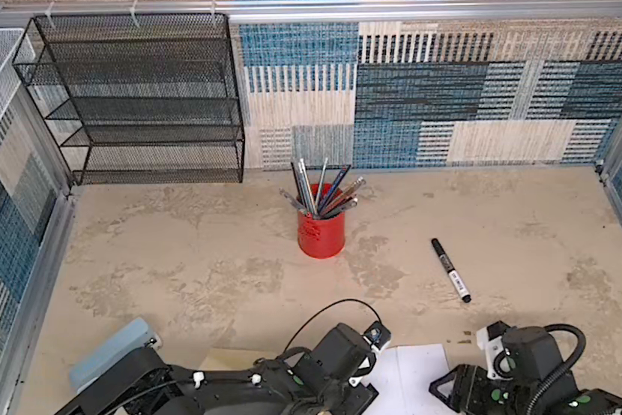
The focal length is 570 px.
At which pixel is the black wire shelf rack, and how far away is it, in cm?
(124, 97), 110.5 cm
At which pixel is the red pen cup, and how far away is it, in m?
(320, 236), 1.036 m
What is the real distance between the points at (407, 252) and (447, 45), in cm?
39.2
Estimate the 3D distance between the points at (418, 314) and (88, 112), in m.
0.748
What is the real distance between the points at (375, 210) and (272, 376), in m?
0.579
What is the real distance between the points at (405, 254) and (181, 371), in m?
0.640
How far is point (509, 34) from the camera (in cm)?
102.7
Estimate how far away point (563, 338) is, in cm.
97.9
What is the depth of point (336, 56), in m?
1.056
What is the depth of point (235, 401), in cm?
56.3
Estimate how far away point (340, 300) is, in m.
0.879
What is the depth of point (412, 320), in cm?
100.3
